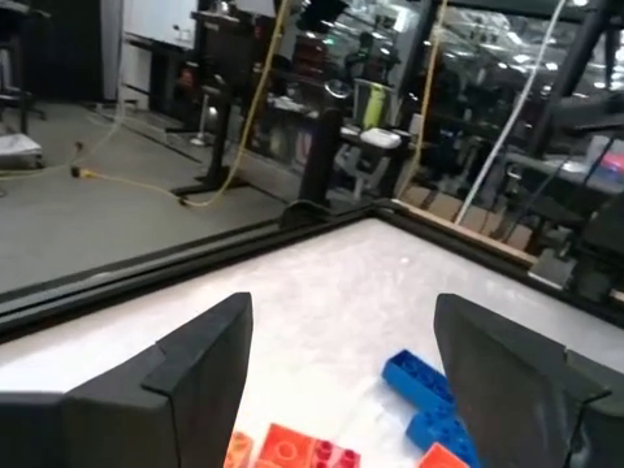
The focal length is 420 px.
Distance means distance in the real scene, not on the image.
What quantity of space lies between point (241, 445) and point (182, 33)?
4053mm

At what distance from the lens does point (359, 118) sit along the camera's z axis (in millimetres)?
2170

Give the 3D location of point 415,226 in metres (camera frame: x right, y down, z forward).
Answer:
(0.187, -0.013, 0.773)

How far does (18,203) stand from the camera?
2.030 metres

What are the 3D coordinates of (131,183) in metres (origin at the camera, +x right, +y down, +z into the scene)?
(-1.130, -0.313, 2.595)

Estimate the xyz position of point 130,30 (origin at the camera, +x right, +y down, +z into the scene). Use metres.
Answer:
(-1.701, -1.907, 3.872)

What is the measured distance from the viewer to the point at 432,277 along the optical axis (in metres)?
0.618

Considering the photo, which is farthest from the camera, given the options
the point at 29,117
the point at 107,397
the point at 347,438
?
the point at 29,117

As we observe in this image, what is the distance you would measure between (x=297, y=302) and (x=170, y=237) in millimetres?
1741

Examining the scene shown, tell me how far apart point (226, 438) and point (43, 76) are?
4354 mm

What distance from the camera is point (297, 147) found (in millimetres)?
3382

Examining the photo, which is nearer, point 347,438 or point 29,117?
point 347,438

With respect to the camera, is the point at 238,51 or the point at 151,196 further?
the point at 151,196

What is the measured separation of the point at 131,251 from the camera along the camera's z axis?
186.8 cm

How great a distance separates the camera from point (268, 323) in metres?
0.424

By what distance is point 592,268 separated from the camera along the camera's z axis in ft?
2.067

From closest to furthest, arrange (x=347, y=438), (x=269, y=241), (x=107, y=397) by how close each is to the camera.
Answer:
(x=107, y=397) → (x=347, y=438) → (x=269, y=241)

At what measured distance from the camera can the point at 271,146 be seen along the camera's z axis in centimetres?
353.4

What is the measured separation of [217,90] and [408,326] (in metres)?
2.117

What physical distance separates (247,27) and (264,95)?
33.9cm

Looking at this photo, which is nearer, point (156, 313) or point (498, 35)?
point (156, 313)

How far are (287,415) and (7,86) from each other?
383.0 cm

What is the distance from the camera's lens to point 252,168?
11.253ft
